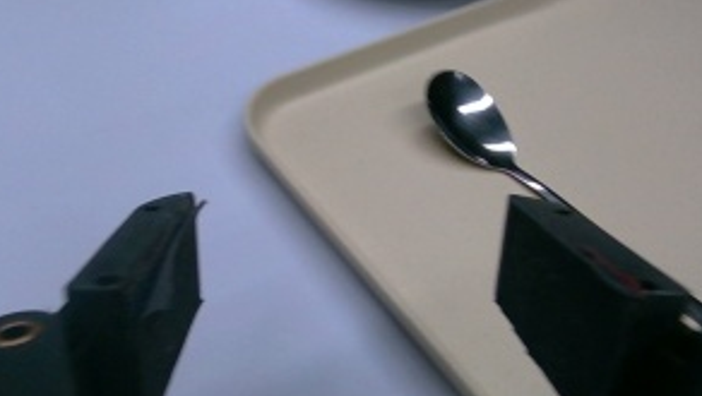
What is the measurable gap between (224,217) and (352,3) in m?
0.184

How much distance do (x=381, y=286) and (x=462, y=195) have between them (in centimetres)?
6.4

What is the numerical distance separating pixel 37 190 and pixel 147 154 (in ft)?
0.156

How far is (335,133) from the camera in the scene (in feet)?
0.775

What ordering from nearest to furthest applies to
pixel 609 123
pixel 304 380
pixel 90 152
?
pixel 304 380 < pixel 90 152 < pixel 609 123

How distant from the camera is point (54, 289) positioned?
0.575ft

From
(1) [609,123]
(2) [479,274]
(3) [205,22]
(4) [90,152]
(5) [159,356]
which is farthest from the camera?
(3) [205,22]

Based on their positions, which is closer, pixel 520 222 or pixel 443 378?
pixel 520 222

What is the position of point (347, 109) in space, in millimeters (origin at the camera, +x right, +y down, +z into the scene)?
(-2, -42, 248)

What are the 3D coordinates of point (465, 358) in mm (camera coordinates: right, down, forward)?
(36, 51, 169)

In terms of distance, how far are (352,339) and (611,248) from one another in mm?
104

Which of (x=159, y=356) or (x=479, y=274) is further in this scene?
(x=479, y=274)

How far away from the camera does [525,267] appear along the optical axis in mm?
95

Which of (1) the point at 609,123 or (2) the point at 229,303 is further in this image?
(1) the point at 609,123

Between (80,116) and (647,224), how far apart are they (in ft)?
0.822

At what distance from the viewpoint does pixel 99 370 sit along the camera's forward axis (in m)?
0.068

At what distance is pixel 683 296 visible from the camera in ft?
0.235

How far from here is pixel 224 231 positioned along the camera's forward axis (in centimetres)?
19.8

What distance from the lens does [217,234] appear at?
0.647 feet

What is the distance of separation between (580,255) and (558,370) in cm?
2.0

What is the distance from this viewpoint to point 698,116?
0.870ft

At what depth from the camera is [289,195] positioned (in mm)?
214

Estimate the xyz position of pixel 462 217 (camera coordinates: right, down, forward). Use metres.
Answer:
(0.043, 0.008, 0.209)
